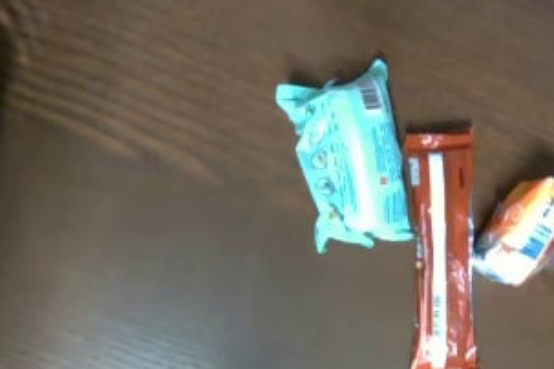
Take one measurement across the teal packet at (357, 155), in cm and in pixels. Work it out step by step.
True span ≈ 6.8 cm
Edge pixels: (300, 165), (399, 149)
Span in the image = √((399 − 300)² + (165 − 149)²) = 100 px
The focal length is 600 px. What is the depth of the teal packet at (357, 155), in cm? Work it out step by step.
Distance from the camera = focal length × true span ÷ span in the image = 600 × 6.8 ÷ 100 = 40.8 cm
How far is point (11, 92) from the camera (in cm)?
39.9
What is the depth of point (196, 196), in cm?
41.6
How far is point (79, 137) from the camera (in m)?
0.41
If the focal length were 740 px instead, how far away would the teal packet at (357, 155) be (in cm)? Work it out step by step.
Distance from the camera = focal length × true span ÷ span in the image = 740 × 6.8 ÷ 100 = 50.3 cm
